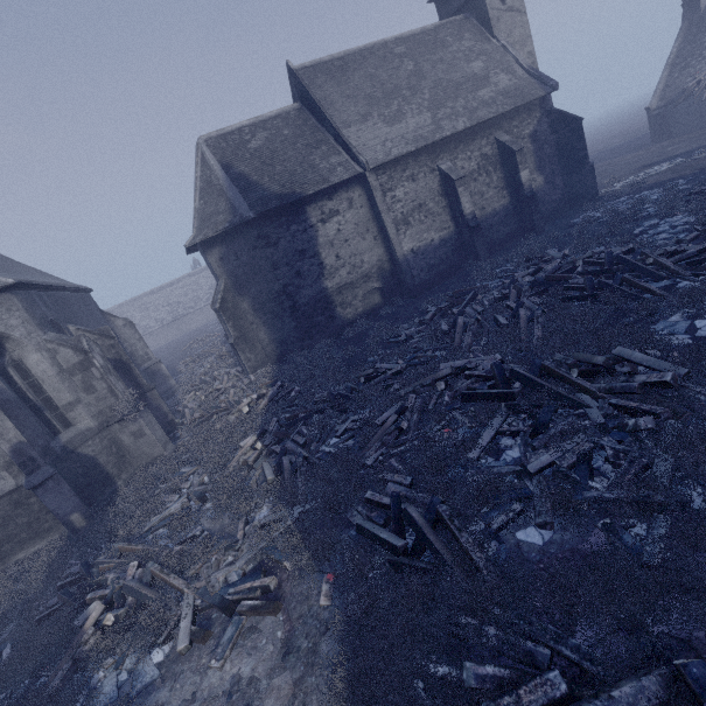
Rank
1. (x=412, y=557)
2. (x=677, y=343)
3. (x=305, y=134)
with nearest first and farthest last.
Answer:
1. (x=412, y=557)
2. (x=677, y=343)
3. (x=305, y=134)

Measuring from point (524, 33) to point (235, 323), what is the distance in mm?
25527

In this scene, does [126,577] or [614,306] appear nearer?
[126,577]

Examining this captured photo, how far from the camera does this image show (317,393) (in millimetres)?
13197

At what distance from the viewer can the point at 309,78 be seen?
1998cm

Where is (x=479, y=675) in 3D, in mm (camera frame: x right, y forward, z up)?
(1313, 3840, -3354)

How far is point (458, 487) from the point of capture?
253 inches

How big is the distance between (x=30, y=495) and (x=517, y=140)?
2759 cm

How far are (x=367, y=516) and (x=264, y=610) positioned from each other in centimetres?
222

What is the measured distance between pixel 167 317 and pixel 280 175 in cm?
5308

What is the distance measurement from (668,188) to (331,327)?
17.9m

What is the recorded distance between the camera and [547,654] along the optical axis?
158 inches

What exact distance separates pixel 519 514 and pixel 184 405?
1594 centimetres

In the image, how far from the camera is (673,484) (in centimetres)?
487

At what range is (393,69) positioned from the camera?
21.1 metres

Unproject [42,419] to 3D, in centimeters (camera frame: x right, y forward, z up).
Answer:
(-998, 1197, -215)

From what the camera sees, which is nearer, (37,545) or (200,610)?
(200,610)

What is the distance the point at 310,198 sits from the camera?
60.1 feet

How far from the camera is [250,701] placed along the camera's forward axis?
4.96 m

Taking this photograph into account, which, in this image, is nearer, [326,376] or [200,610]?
[200,610]

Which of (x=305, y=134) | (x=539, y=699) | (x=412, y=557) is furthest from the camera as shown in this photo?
(x=305, y=134)

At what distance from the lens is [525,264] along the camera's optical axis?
17134mm

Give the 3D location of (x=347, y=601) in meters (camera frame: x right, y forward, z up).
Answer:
(-0.08, 5.31, -3.57)
